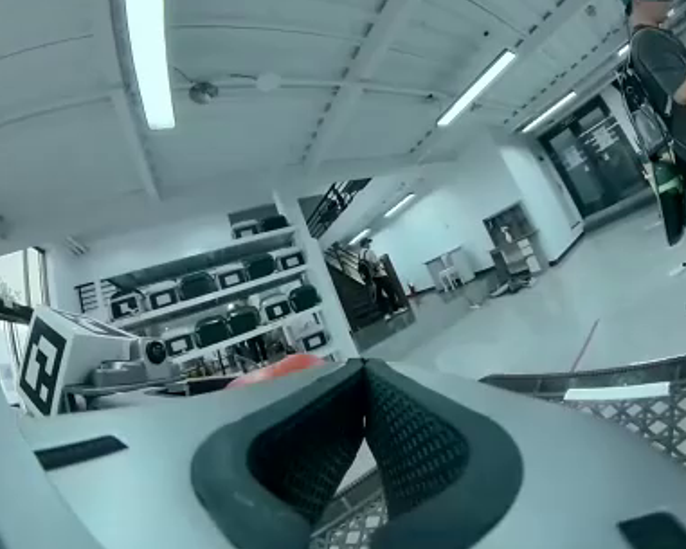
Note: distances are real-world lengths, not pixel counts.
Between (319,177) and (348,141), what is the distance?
658 millimetres

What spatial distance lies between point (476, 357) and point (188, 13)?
3.68 metres

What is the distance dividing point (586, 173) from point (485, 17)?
163.89 inches

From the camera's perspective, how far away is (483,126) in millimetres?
4219

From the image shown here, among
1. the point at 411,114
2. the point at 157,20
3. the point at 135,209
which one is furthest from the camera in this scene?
the point at 411,114

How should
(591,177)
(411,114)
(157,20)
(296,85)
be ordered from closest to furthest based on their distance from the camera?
(157,20), (296,85), (411,114), (591,177)

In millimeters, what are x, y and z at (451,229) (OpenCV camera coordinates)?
(2050, -819, 4859)

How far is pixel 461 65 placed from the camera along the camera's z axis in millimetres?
2486

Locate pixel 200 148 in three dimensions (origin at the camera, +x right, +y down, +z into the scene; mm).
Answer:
(-1561, -1301, 2563)

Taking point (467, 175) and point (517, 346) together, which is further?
point (467, 175)

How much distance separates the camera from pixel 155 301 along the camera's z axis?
223.6 cm

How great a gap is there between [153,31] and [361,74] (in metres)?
1.74

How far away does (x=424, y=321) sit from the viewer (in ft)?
13.19

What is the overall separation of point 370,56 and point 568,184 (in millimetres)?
5172

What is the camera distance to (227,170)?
3.13 metres

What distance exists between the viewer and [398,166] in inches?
169.39

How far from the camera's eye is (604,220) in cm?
405.0

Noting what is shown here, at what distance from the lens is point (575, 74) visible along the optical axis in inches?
117.27

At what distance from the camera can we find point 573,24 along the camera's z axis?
6.268 ft

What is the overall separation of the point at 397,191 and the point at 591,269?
330.5 cm

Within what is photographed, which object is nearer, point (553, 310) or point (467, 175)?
point (553, 310)

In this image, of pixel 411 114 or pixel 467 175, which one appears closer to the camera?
pixel 411 114

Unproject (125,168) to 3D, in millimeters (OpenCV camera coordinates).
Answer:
(-2319, -1016, 2320)
